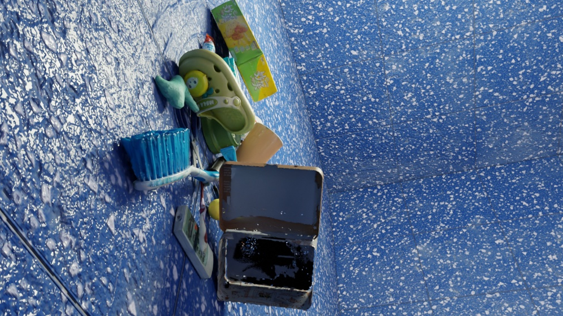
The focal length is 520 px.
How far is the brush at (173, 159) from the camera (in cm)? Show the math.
Edge pixels: (134, 183), (218, 172)
Physical size across the line of sight ≈ 13.2 cm
Size in the image = √((218 − 134)² + (183 − 172)²) = 85 px
Depth = focal length × physical size / size in the image = 520 × 13.2 / 85 = 80.8 cm
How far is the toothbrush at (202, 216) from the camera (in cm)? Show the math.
Edge pixels: (200, 184), (203, 250)
Physical size across the line of sight ≈ 11.3 cm
Size in the image = √((203 − 200)² + (250 − 184)²) = 66 px
Depth = focal length × physical size / size in the image = 520 × 11.3 / 66 = 89.0 cm
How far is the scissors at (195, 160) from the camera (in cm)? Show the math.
Edge pixels: (185, 106), (195, 166)
Physical size across the line of sight ≈ 11.1 cm
Size in the image = √((195 − 185)² + (166 − 106)²) = 61 px
Depth = focal length × physical size / size in the image = 520 × 11.1 / 61 = 94.6 cm
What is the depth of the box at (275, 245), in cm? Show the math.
Edge pixels: (271, 164), (272, 306)
Physical size across the line of sight ≈ 25.3 cm
Size in the image = √((272 − 271)² + (306 − 164)²) = 142 px
Depth = focal length × physical size / size in the image = 520 × 25.3 / 142 = 92.6 cm
